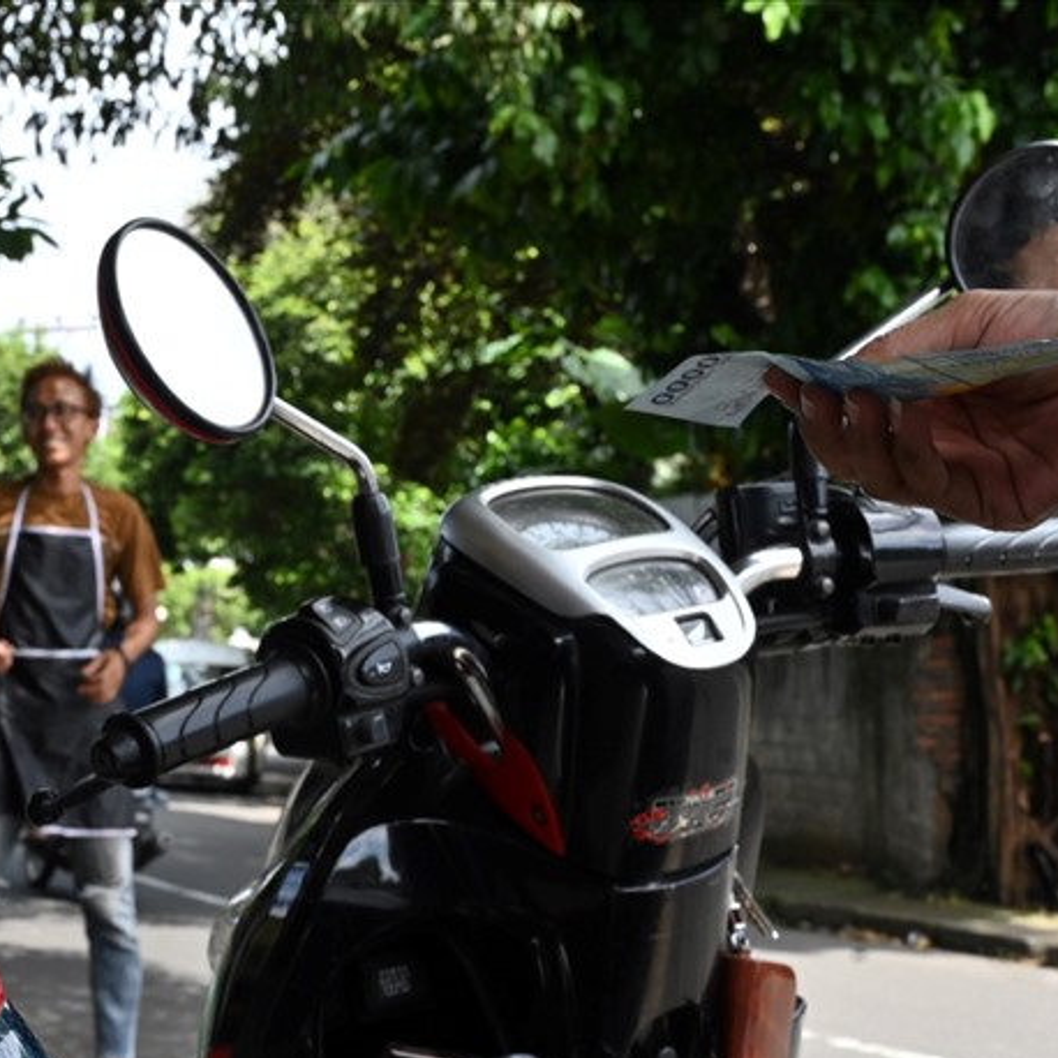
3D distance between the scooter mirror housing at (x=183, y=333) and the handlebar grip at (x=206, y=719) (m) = 0.18
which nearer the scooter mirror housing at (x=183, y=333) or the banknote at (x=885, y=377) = banknote
